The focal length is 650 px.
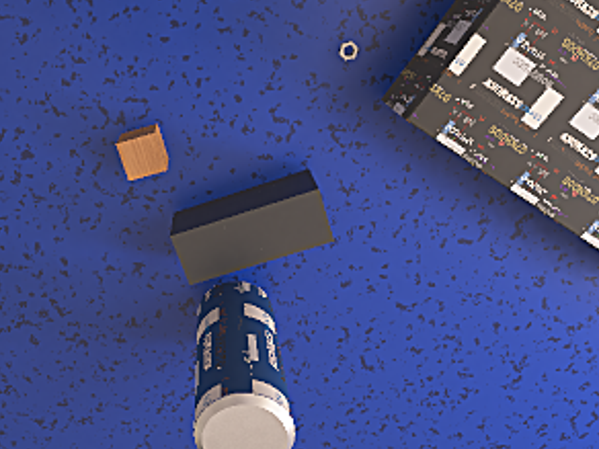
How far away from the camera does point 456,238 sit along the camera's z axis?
1.505ft

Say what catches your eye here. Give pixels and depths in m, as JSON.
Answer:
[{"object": "block", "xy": [142, 152], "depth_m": 0.382}, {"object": "can", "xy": [241, 382], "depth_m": 0.338}]

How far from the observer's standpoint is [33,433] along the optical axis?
47.9cm

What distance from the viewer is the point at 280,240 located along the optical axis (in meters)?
0.399

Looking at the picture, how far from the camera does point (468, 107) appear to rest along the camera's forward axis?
0.367m

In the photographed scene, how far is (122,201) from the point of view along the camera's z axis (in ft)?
1.370
